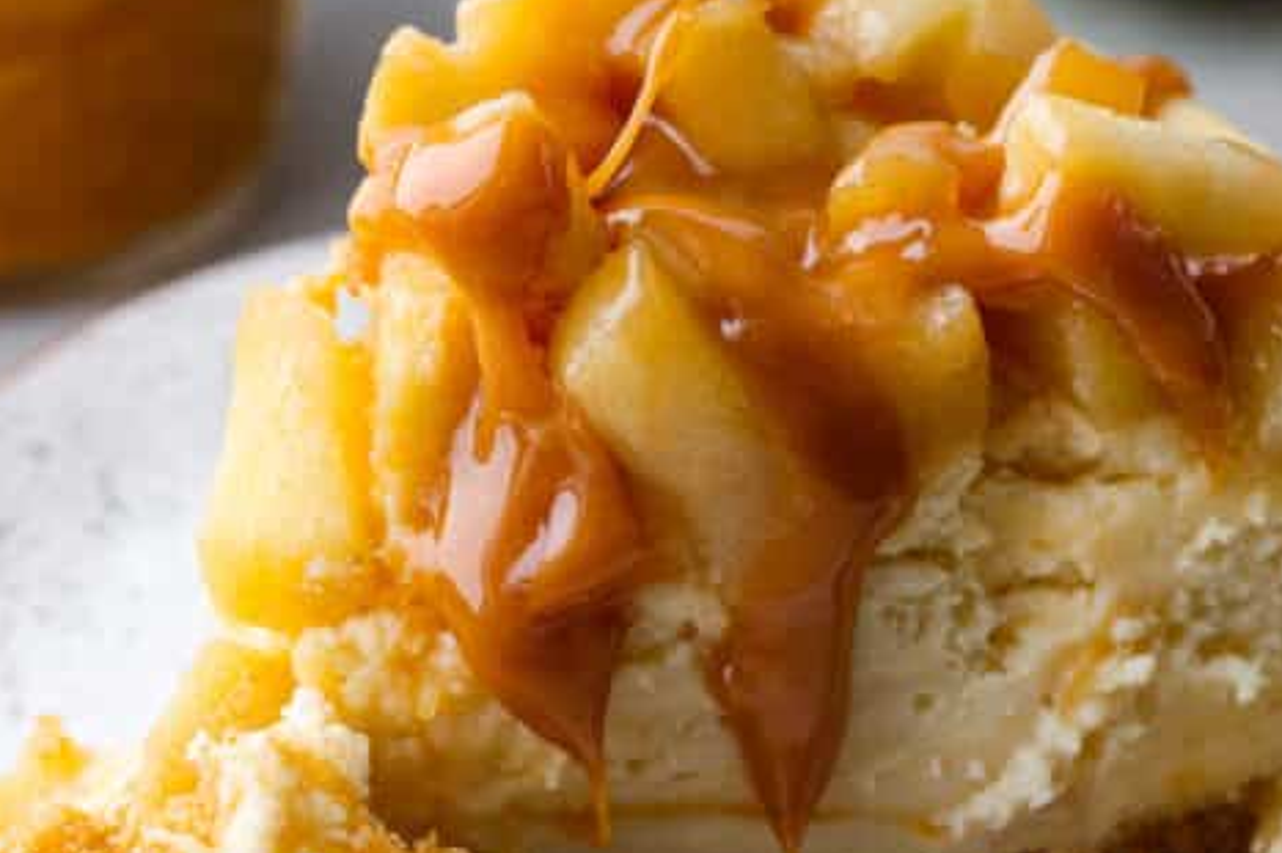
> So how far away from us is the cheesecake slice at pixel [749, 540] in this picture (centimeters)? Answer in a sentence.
Relative to the camera, the cheesecake slice at pixel [749, 540] sits at a depth of 45 cm.
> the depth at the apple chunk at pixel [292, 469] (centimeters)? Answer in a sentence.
From where the picture was taken, the apple chunk at pixel [292, 469] is about 46 cm away.
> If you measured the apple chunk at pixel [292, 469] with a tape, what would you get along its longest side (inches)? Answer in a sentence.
The longest side of the apple chunk at pixel [292, 469] is approximately 1 in.
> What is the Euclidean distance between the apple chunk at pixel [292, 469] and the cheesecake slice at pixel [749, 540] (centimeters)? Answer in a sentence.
The direct distance between the apple chunk at pixel [292, 469] and the cheesecake slice at pixel [749, 540] works out to 4 cm.
